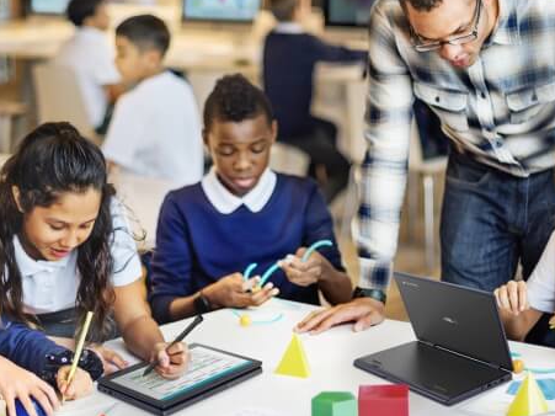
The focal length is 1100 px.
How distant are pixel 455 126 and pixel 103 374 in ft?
3.02

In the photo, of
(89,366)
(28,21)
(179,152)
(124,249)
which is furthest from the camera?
(28,21)

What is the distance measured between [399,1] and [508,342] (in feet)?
2.22

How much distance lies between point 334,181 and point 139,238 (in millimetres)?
2657

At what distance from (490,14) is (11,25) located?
5.54 m

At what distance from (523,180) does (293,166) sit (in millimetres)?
2358

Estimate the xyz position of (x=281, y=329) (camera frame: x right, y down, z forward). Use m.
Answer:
(0.01, 0.23, 2.12)

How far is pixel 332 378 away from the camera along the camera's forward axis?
6.04 feet

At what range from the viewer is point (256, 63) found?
5718 mm

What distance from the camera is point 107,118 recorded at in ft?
14.6

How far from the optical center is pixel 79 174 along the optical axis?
6.83 feet

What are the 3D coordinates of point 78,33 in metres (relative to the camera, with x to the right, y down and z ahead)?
(-0.95, -0.83, 5.31)

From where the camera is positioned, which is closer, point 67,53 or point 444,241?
point 444,241

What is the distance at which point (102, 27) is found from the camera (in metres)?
5.35

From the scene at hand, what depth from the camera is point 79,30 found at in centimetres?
533

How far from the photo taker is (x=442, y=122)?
239 cm

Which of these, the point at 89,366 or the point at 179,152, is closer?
the point at 89,366

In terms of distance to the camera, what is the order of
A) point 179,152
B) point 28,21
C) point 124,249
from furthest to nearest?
point 28,21, point 179,152, point 124,249

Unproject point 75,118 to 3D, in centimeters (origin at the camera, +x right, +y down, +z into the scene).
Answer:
(-89, -39, 492)

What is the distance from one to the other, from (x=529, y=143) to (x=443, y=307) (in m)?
0.62

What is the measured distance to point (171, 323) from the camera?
2.38m

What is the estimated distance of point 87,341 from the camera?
6.95ft
